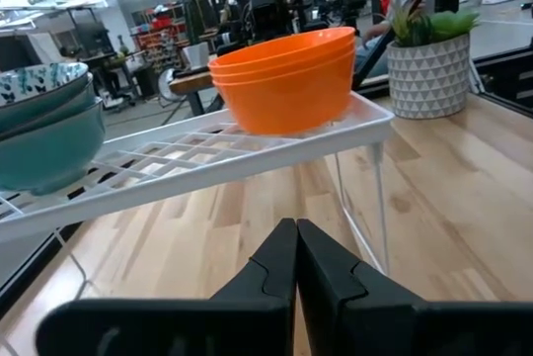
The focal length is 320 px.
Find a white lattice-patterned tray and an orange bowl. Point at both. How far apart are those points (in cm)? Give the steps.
White lattice-patterned tray: pixel (153, 164), depth ~ 23.9 cm
Orange bowl: pixel (284, 104), depth ~ 22.0 cm
Gap in the image plane ~ 10.6 cm
Depth gap = 23.9 - 22.0 = 1.9 cm
Total distance = sqrt(gap in the image plane**2 + depth gap**2) = sqrt(10.6**2 + 1.9**2) = 10.8 cm
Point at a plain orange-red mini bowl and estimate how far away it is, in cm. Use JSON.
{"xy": [291, 67], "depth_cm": 20.4}
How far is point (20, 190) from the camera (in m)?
0.241
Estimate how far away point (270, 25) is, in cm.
54.0
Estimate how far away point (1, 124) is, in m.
0.211
